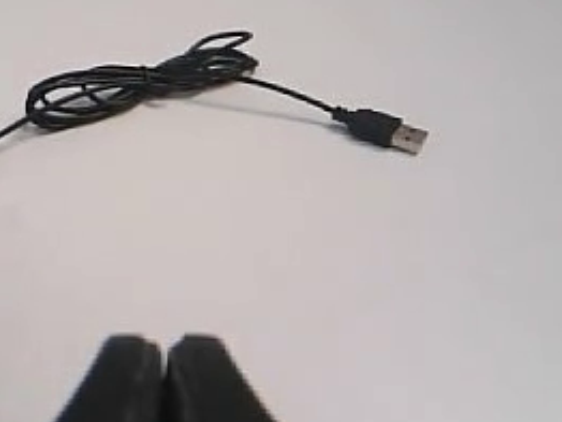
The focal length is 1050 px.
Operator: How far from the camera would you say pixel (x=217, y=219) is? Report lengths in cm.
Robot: About 42.3 cm
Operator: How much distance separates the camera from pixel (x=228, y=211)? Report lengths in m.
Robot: About 0.427 m
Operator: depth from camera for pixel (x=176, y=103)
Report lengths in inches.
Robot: About 19.2 in
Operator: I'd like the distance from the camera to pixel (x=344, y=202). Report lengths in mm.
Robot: About 436 mm
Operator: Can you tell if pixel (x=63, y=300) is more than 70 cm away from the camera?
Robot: No
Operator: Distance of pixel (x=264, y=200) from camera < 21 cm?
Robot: No
